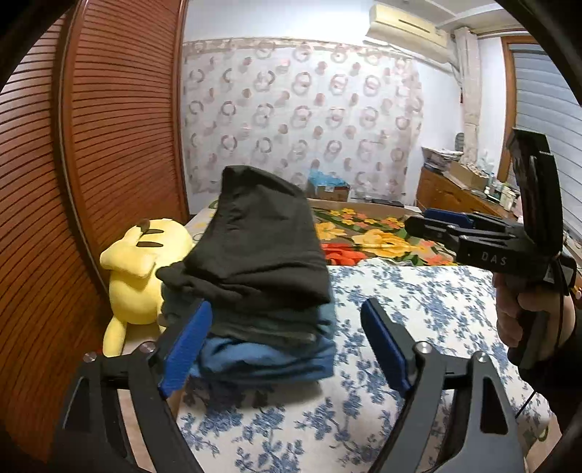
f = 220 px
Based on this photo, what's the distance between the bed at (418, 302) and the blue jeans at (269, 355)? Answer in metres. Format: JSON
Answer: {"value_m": 0.299}
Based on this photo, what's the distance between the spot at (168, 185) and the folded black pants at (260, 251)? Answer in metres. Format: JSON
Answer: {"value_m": 0.936}
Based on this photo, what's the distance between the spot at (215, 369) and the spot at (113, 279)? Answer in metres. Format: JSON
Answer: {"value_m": 0.434}
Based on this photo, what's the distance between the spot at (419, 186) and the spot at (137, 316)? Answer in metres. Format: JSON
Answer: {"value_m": 2.409}
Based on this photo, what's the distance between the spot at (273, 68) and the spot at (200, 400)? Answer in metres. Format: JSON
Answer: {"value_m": 2.081}
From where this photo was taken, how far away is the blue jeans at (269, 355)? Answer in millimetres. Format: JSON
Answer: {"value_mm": 170}
